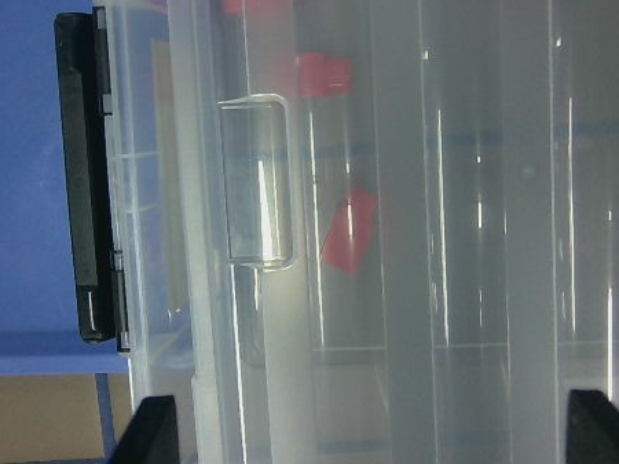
[request] From the fingertips, how far forward (along the gripper axis) is the black latch at (81, 33)?
[reply] Around 6.8 in
[request] Sideways adjustment for the black latch at (81, 33)?
[reply] 5.2 in left
[request] For pointing straight at the black latch at (81, 33), is the needed shift up or down in the camera frame?
[reply] Up
